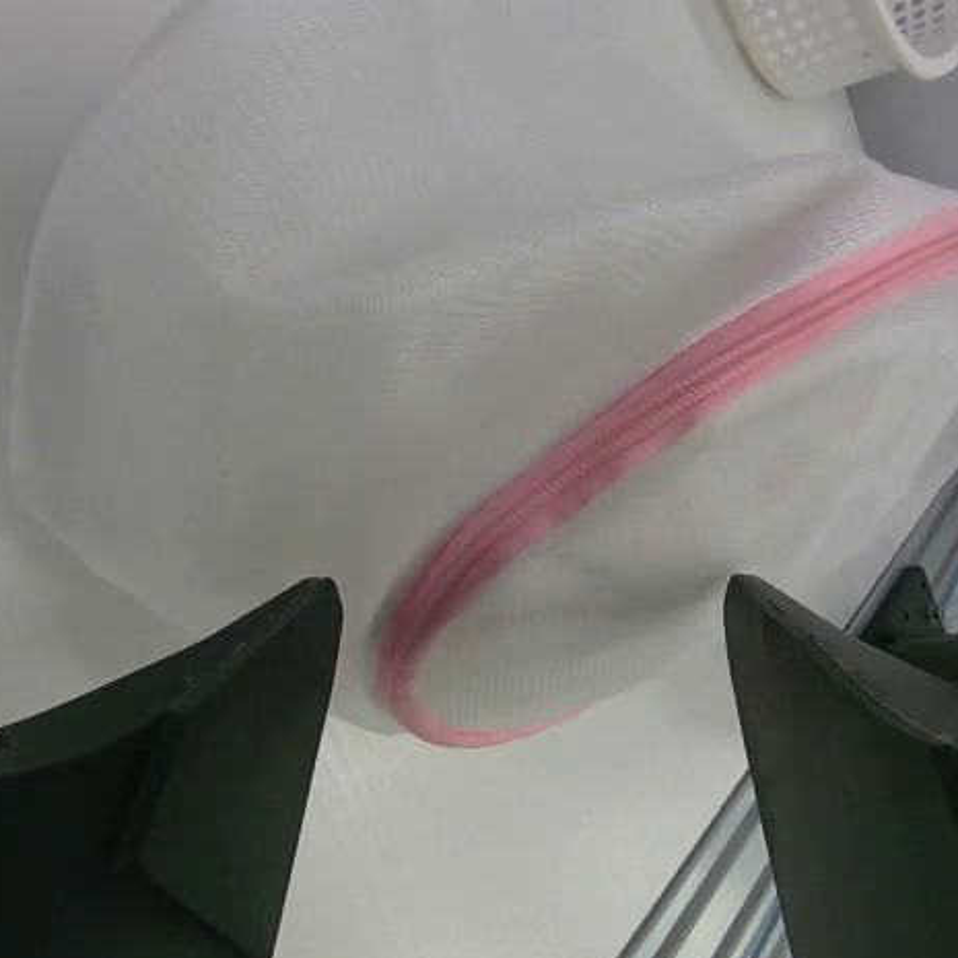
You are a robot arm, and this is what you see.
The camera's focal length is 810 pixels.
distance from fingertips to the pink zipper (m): 0.07
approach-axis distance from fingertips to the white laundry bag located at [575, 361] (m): 0.02
